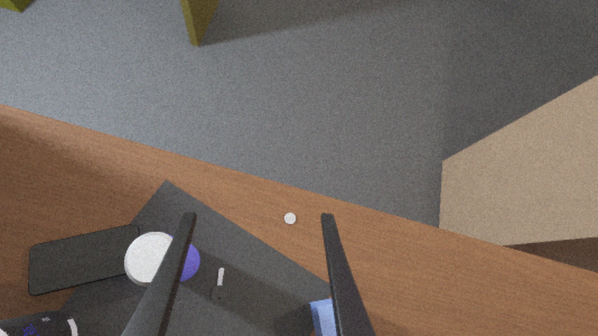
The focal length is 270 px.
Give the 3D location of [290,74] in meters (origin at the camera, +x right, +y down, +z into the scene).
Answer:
(-0.051, -0.498, 1.470)

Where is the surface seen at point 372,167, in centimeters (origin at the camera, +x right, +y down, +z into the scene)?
(34.9, -0.2, 135.9)

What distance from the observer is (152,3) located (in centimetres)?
148.1

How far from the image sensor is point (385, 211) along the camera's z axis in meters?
1.291

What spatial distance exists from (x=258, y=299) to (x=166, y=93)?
1.231 meters

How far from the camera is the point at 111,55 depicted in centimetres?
132.5

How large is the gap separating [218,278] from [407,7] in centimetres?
199.8

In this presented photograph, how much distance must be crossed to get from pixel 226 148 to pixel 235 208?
886 mm

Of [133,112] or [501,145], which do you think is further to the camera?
[133,112]

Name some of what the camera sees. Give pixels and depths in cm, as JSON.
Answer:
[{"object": "key", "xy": [220, 288], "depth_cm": 37.6}, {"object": "can", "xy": [151, 255], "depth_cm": 25.8}, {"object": "cube", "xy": [324, 322], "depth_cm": 34.8}, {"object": "coin", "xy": [290, 218], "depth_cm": 43.0}, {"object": "phone", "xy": [80, 259], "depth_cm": 35.0}]

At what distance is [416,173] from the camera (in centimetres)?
139.0

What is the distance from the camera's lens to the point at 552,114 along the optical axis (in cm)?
93.4

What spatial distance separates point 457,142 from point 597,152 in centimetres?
72.6

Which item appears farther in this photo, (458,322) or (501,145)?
(501,145)

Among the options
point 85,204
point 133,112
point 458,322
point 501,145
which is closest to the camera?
point 85,204

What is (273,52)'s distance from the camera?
1.504 metres

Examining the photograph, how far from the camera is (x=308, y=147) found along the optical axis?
4.387ft

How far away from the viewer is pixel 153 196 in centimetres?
40.5
